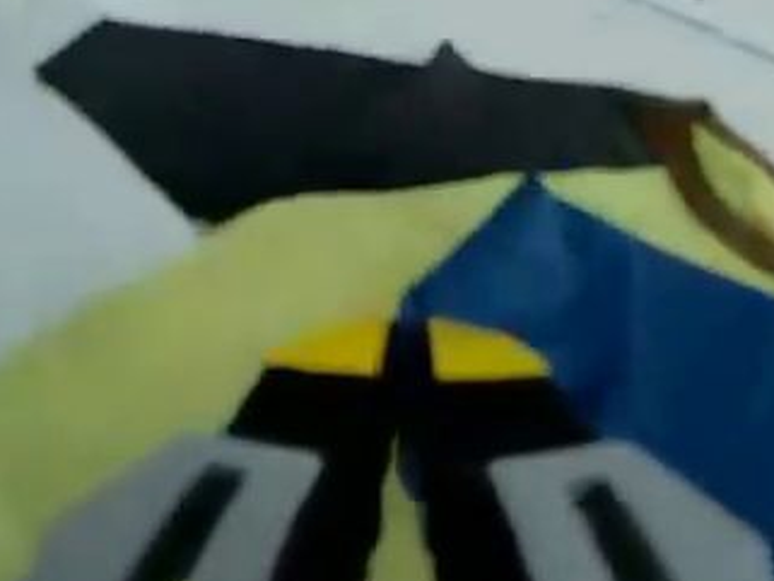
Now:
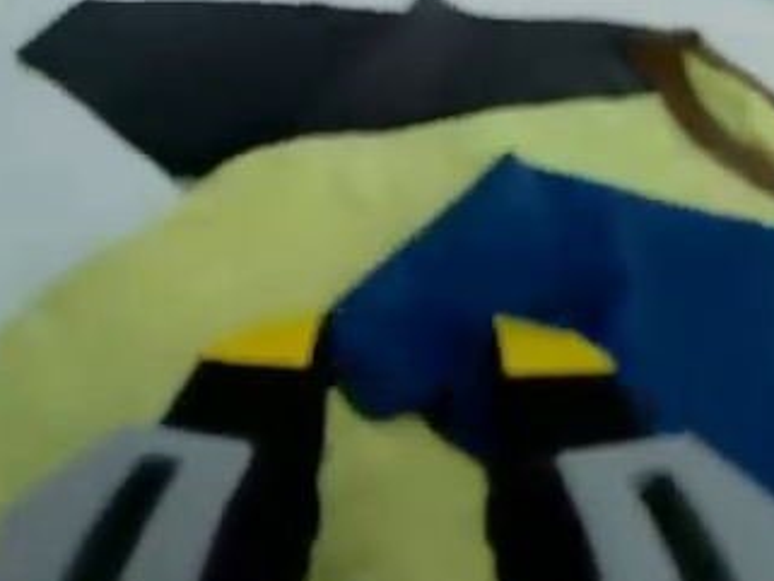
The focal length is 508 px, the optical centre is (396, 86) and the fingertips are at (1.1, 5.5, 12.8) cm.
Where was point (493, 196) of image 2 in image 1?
[501, 257]
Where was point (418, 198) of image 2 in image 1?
[426, 260]
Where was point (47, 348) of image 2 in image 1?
[62, 372]
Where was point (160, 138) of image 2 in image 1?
[175, 175]
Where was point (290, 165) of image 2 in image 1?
[306, 217]
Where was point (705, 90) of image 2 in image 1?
[711, 165]
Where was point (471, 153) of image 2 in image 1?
[480, 218]
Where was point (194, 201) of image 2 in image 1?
[210, 247]
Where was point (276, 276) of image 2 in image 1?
[288, 325]
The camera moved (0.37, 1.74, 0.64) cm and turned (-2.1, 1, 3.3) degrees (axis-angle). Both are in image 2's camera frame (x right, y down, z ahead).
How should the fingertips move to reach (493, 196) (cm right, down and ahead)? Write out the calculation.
In image 1: (501, 257)
Lens distortion: too large to triangulate
Estimated depth ≈ 17.2 cm
Right of the camera = (x - centre x) · depth / focal length = (493 - 396) · 17.2 / 508 = 3.3 cm
Down from the camera = (y - centre y) · depth / focal length = (196 - 86) · 17.2 / 508 = 3.7 cm
From the fingertips = (right, down, depth) - fingertips = (3.3, 3.7, 17.2) - (1.1, 5.5, 12.8) = (2.2, -1.8, 4.4) cm
Would closing now pinch that exact spot? no
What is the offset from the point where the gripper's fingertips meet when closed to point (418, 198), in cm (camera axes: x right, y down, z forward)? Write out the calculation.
In image 1: (426, 260)
Lens distortion: too large to triangulate
Estimated depth ≈ 18.1 cm
Right of the camera = (x - centre x) · depth / focal length = (418 - 396) · 18.1 / 508 = 0.8 cm
Down from the camera = (y - centre y) · depth / focal length = (198 - 86) · 18.1 / 508 = 4.0 cm
From the fingertips = (right, down, depth) - fingertips = (0.8, 4.0, 18.1) - (1.1, 5.5, 12.8) = (-0.3, -1.5, 5.3) cm
Would closing now pinch that exact spot? no
